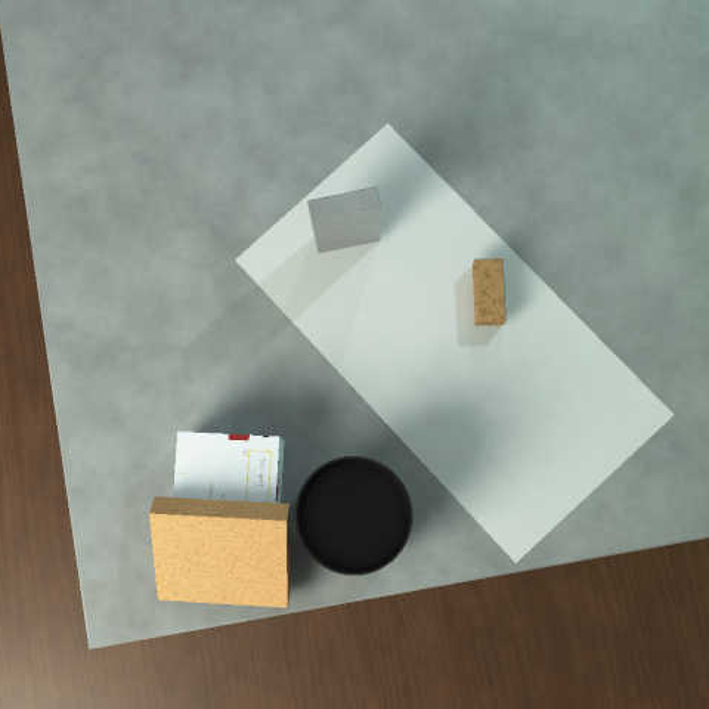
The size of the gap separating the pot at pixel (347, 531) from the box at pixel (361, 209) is 20.0 cm.
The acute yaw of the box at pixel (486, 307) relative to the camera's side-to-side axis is 88 degrees.
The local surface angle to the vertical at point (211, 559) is 50 degrees.
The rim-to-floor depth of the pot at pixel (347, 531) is 7.4 cm.
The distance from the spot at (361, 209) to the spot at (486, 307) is 16.4 cm.
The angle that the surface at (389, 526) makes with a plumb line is 90 degrees.
